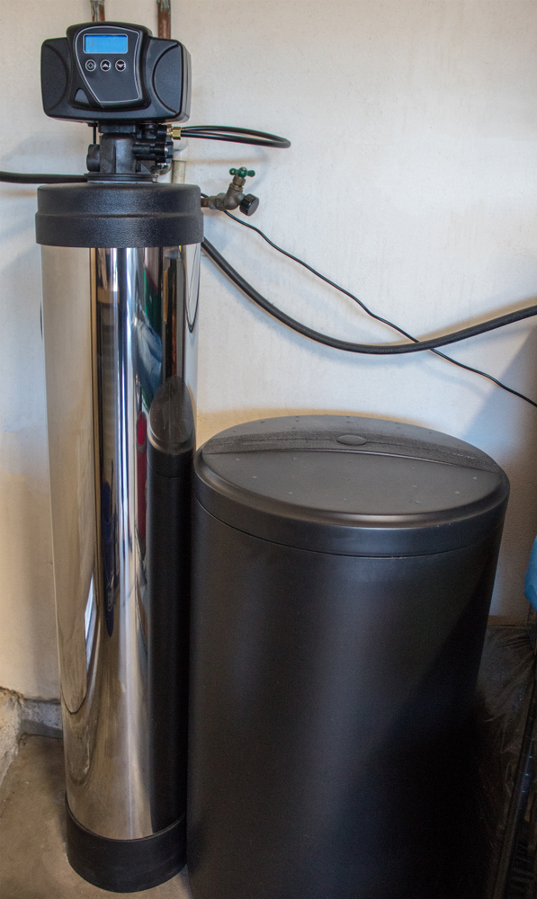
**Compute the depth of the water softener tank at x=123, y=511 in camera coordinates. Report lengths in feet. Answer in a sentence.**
The distance from the camera to the water softener tank at x=123, y=511 is 5.1 ft.

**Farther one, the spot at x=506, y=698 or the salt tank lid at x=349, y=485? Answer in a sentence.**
Comparing the salt tank lid at x=349, y=485 and the spot at x=506, y=698, the more distant object is the spot at x=506, y=698.

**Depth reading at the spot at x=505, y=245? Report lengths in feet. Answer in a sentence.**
Measured from the camera, the spot at x=505, y=245 is 5.6 ft away.

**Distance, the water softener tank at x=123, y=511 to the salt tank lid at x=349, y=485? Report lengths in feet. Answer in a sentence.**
As the crow flies, the water softener tank at x=123, y=511 to the salt tank lid at x=349, y=485 is 1.3 ft.

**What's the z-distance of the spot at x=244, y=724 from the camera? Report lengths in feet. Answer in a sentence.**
The distance from the camera to the spot at x=244, y=724 is 4.7 ft.

